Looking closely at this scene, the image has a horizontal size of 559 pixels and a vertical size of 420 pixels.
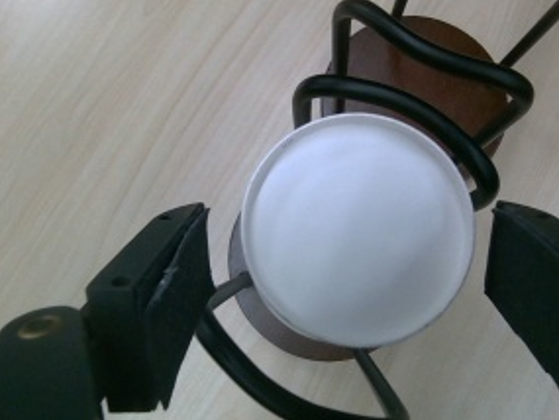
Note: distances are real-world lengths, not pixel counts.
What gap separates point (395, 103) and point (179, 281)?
0.247 ft

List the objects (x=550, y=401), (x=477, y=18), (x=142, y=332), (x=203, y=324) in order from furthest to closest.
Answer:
(x=477, y=18) > (x=550, y=401) > (x=203, y=324) > (x=142, y=332)

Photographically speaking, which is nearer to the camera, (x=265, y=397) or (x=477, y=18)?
(x=265, y=397)

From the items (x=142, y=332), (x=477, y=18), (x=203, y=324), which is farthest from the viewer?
(x=477, y=18)

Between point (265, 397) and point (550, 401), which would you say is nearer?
point (265, 397)

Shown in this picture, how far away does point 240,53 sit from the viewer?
10.31 inches

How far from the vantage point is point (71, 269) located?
0.819ft

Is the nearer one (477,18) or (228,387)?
(228,387)

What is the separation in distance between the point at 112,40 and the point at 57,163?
84 millimetres

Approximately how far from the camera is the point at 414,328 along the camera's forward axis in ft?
0.327

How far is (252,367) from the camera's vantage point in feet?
0.354

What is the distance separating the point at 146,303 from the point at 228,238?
0.574 feet

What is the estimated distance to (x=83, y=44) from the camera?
27.1cm

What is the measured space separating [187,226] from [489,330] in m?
0.200

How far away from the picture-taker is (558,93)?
0.243m

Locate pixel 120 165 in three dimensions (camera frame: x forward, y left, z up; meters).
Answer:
(0.257, 0.093, 0.026)

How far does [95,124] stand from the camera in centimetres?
26.2

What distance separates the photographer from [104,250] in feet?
0.818

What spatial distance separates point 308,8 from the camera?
263 millimetres

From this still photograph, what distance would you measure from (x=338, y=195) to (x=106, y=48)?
0.744ft

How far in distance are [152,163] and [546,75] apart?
0.796ft

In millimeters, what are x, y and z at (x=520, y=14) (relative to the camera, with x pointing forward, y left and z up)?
(252, -151, 122)

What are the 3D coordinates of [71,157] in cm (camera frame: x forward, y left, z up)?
(26.0, 12.3, 3.1)
